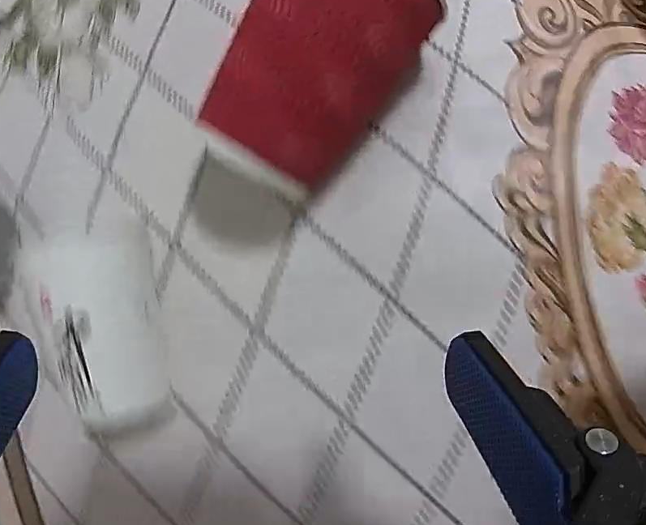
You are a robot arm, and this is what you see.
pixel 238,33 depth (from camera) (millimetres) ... 186
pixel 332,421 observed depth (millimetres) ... 232
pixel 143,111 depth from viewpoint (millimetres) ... 254
